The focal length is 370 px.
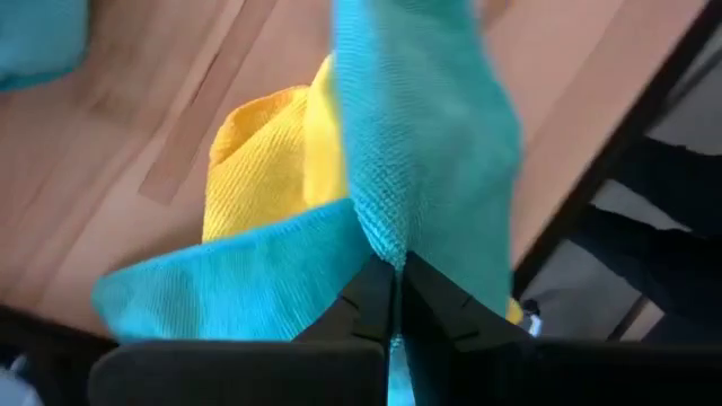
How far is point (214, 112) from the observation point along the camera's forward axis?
0.183 m

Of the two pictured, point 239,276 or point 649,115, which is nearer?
point 239,276

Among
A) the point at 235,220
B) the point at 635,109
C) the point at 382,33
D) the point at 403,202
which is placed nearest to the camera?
the point at 403,202

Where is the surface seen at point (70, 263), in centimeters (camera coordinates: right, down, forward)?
(-15.3, 3.0, 18.9)

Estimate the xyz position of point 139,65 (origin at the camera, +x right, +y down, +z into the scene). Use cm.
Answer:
(-10.5, -6.6, 16.9)

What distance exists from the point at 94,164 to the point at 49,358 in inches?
3.81

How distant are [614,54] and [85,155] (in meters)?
0.307

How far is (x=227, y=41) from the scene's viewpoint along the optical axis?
6.90 inches

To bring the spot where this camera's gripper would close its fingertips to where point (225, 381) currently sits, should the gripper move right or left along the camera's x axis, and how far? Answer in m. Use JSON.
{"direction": "left", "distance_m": 0.024}

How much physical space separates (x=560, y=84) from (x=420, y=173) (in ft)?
0.530

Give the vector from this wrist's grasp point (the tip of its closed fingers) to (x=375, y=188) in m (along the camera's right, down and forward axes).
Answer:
(-0.007, -0.024, 0.000)

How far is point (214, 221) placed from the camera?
0.551ft

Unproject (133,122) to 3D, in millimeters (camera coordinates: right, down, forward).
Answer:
(-112, -41, 176)

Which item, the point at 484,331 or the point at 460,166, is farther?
the point at 460,166

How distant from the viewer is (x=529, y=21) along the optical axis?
0.209 metres

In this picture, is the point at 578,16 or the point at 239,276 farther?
the point at 578,16

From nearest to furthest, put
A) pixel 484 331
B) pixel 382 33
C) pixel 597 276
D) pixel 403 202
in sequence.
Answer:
pixel 484 331 → pixel 403 202 → pixel 382 33 → pixel 597 276

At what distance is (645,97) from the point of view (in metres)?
0.244

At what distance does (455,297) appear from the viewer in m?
0.074

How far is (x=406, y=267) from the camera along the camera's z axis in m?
0.091

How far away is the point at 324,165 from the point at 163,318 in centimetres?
10.7

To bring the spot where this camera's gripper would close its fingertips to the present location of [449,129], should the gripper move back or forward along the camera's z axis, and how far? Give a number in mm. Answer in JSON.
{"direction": "forward", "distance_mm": 34}

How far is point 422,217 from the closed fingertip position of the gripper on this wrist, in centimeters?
2.0

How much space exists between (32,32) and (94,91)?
0.098ft

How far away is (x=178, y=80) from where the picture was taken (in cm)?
17.5

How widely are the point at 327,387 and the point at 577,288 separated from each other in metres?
1.210

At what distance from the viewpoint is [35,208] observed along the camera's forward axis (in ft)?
0.581
